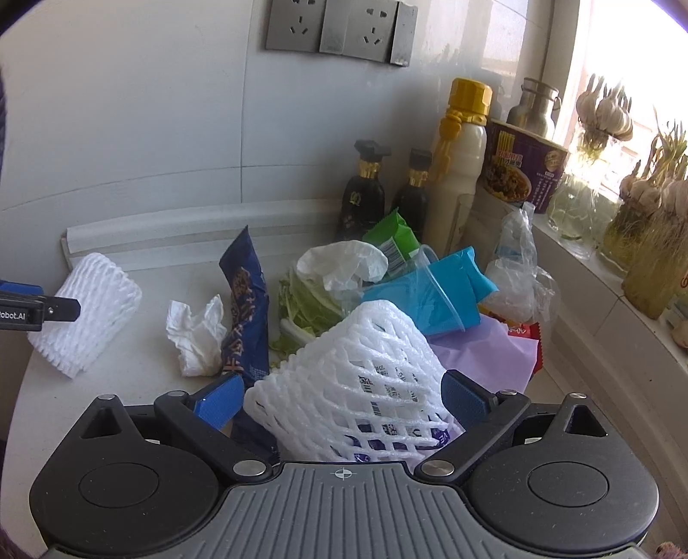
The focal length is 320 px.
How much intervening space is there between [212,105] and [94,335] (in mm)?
255

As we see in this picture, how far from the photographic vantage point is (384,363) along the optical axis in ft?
0.484

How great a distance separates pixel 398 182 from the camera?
0.384 m

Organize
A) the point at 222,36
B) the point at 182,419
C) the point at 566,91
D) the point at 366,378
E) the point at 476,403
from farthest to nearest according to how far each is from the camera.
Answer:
the point at 566,91 > the point at 222,36 > the point at 366,378 > the point at 476,403 > the point at 182,419

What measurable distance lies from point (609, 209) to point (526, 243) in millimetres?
155

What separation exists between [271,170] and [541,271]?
31.2 centimetres

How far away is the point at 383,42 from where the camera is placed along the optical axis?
0.279m

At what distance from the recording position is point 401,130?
0.363 metres

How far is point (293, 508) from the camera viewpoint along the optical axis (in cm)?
4.6

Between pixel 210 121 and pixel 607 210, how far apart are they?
0.457 meters

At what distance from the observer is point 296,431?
146mm

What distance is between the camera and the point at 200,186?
32.9 centimetres

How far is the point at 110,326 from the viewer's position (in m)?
0.223

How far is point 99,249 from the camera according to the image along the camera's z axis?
0.306m

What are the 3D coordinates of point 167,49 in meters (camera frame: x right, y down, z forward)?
(-0.184, -0.254, 0.216)

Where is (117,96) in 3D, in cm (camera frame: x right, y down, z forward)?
(-24.3, -21.3, 22.4)

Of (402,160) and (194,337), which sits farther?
(402,160)

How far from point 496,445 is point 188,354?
23.2 centimetres

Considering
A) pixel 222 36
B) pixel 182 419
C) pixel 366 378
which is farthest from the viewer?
pixel 222 36

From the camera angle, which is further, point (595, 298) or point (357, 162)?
point (357, 162)

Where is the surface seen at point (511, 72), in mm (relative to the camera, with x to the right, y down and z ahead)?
(242, -331, 339)

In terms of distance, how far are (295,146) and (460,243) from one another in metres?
0.228

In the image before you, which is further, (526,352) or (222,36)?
(222,36)
